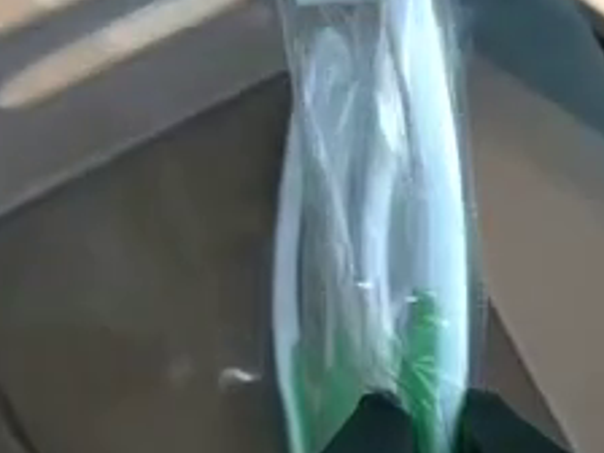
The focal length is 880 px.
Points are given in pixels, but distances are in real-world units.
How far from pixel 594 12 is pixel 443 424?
0.589ft

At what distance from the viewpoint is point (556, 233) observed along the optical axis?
240 millimetres

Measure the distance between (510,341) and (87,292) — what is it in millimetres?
110

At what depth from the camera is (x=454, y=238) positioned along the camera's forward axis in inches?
4.00

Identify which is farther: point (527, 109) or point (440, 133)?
point (527, 109)

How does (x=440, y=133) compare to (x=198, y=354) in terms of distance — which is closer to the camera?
(x=440, y=133)

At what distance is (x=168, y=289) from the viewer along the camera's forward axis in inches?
8.45

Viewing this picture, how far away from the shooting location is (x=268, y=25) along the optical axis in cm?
22.6

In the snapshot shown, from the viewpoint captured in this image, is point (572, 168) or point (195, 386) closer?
point (195, 386)

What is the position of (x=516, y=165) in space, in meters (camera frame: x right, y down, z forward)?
(0.059, -0.016, 0.238)

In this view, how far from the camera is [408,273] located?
10.1 centimetres

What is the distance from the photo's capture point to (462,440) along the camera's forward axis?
3.56 inches

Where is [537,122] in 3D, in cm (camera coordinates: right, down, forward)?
(6.5, -2.8, 24.0)

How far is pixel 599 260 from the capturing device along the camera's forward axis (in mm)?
243

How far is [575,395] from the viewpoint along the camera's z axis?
0.237m

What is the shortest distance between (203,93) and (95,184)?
3.5 centimetres

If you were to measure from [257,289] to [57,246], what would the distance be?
0.048m
